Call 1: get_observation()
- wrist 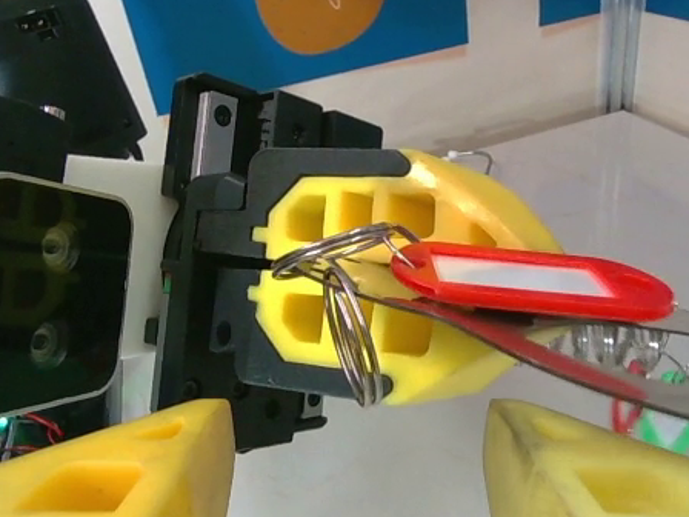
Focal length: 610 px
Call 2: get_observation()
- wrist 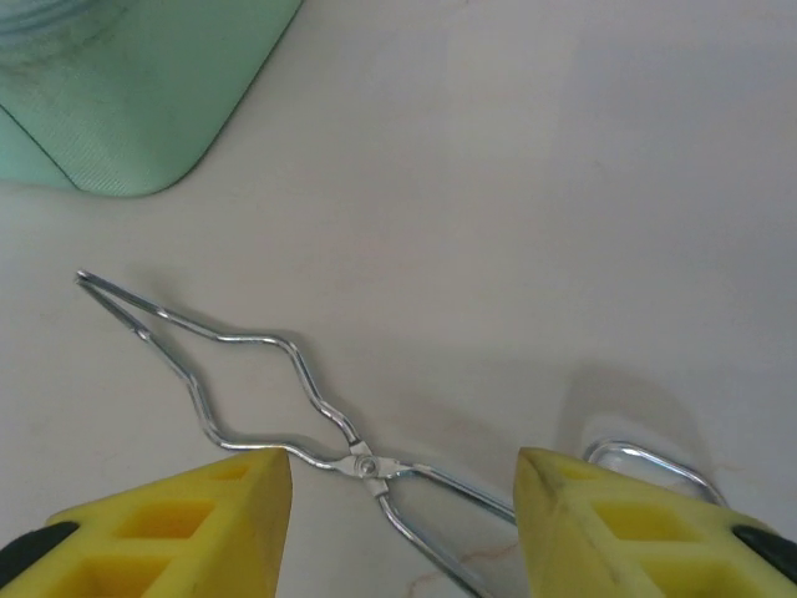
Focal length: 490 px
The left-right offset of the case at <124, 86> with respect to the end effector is eleven centimetres to the left.
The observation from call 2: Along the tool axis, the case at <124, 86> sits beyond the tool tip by fourteen centimetres.
